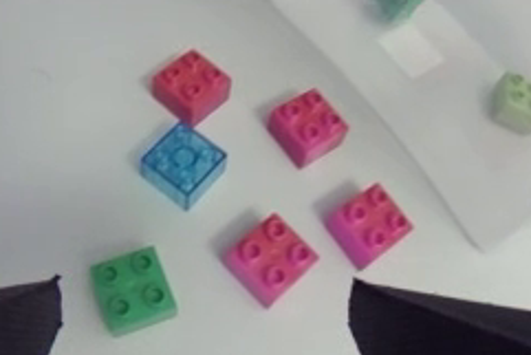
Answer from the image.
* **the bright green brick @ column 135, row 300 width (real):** 1.3 in
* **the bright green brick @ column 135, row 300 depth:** 8.4 in
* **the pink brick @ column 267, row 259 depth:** 9.0 in
